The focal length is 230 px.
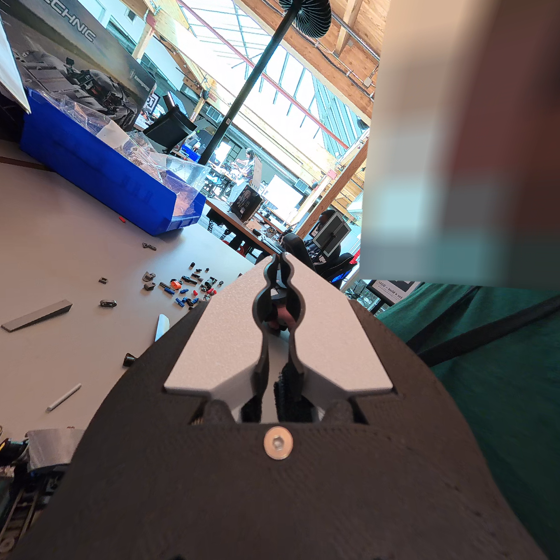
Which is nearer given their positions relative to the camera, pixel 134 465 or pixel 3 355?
pixel 134 465

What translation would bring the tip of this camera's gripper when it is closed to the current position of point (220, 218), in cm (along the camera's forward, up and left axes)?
(171.4, 47.4, 46.9)

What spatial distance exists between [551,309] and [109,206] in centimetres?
63.8

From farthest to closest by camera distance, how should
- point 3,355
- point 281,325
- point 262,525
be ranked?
point 281,325, point 3,355, point 262,525

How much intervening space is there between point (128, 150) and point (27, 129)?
6.34 inches

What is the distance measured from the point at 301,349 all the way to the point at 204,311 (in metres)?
0.040

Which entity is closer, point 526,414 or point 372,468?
point 372,468

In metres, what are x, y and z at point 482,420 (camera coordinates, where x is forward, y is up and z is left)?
(0.192, -0.115, -0.166)

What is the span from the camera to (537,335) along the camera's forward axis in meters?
0.196

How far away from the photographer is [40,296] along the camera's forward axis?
0.727 ft

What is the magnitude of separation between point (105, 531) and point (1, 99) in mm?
629

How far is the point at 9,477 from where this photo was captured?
0.101 meters

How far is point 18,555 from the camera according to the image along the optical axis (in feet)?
0.128

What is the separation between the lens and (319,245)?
6.322 feet

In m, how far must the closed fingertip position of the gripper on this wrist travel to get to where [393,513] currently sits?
0.126

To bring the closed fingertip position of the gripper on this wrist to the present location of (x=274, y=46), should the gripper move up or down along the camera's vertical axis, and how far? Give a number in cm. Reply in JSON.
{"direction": "up", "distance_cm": 131.1}

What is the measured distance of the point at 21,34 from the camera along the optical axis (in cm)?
34.9

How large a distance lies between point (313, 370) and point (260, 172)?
2555 mm

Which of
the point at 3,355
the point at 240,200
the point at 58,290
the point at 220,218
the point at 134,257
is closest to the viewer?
the point at 3,355

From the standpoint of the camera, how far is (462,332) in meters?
0.246

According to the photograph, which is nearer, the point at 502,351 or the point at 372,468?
the point at 372,468

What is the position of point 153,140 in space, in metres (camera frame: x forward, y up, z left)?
(2.159, 1.285, 1.159)

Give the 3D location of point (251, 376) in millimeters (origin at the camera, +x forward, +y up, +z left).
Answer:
(69, -28, 8)

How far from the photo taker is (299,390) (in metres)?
0.075

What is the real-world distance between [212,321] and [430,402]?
70 mm

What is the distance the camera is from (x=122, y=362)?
0.221 m

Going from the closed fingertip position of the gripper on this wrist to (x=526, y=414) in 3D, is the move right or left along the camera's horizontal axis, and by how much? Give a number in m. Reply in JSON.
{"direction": "right", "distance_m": 0.183}
